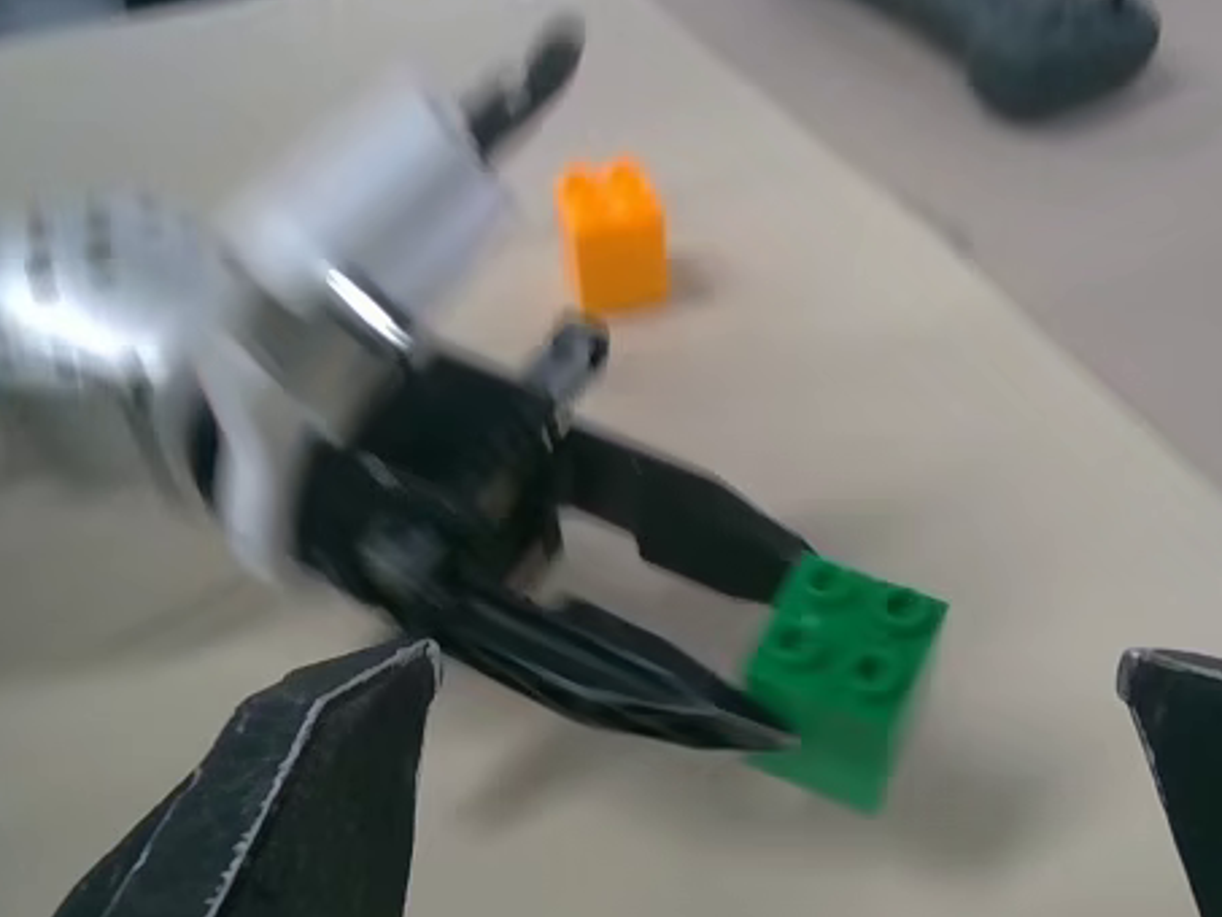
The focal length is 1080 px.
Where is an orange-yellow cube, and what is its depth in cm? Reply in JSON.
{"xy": [611, 209], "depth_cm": 33.9}
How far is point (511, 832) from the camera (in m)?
0.24
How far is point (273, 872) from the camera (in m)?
0.07
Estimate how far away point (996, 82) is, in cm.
43.9
